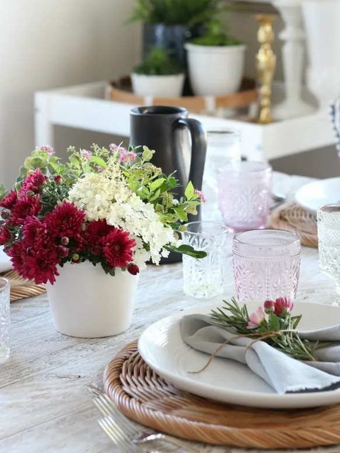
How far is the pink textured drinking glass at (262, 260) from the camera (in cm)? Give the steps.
Endpoints: (264, 229), (264, 301)
Actual size ≈ 9.8 cm
Apparent size = 301 − 229 = 72 px
Focal length ≈ 1350 px
Distance = focal length × actual size ÷ apparent size = 1350 × 9.8 ÷ 72 = 183.8 cm
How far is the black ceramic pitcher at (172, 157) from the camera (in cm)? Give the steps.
Endpoints: (177, 106), (177, 198)
Actual size ≈ 13.9 cm
Apparent size = 198 − 106 = 92 px
Distance = focal length × actual size ÷ apparent size = 1350 × 13.9 ÷ 92 = 204.0 cm
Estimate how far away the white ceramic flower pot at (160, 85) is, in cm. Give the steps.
Endpoints: (131, 85), (183, 85)
Actual size ≈ 14.1 cm
Apparent size = 183 − 131 = 52 px
Distance = focal length × actual size ÷ apparent size = 1350 × 14.1 ÷ 52 = 366.1 cm
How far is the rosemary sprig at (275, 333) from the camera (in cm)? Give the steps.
Endpoints: (224, 304), (327, 343)
Actual size ≈ 13.5 cm
Apparent size = √((327 − 224)² + (343 − 304)²) = 110 px
Distance = focal length × actual size ÷ apparent size = 1350 × 13.5 ÷ 110 = 165.7 cm
